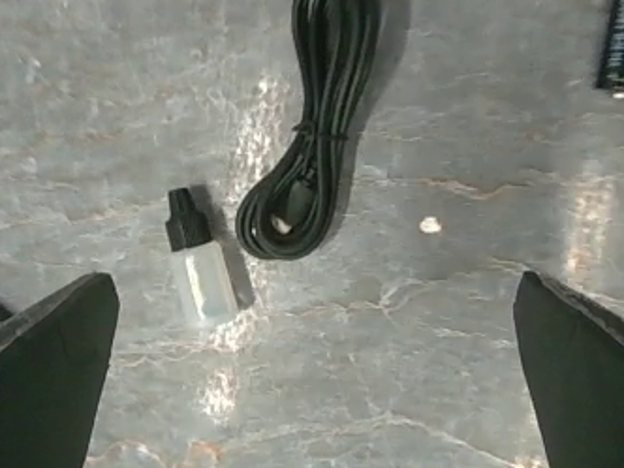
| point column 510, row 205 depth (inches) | 10.4 |
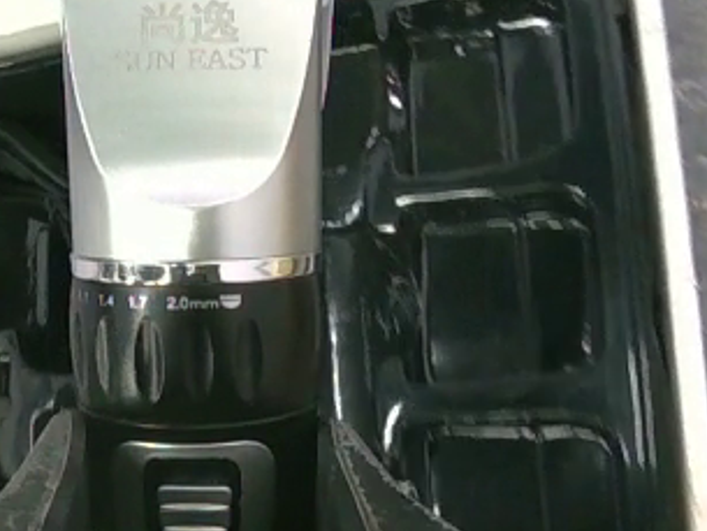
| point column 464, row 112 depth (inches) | 10.9 |
